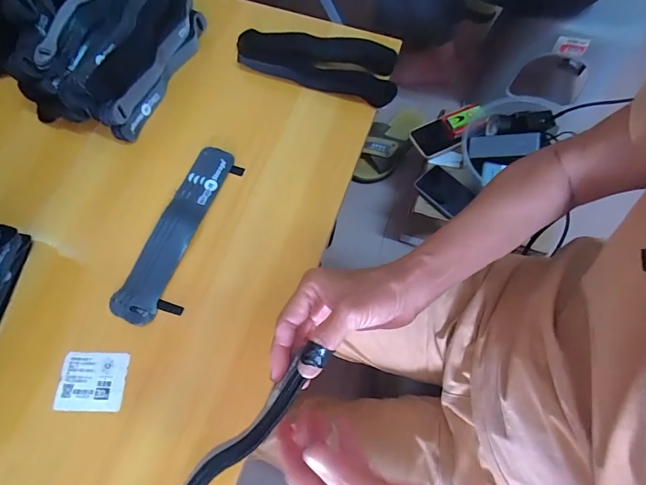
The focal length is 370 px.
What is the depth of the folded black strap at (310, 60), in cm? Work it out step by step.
Opposite edges: (237, 40), (397, 87)
Real span ≈ 20.4 cm
Span in the image = √((397 - 237)² + (87 - 40)²) = 167 px
Distance from the camera = focal length · real span / span in the image = 370 · 20.4 / 167 = 45.2 cm
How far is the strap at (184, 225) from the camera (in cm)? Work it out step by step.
Opposite edges: (227, 152), (124, 320)
Real span ≈ 20.2 cm
Span in the image = √((227 - 124)² + (320 - 152)²) = 197 px
Distance from the camera = focal length · real span / span in the image = 370 · 20.2 / 197 = 37.9 cm
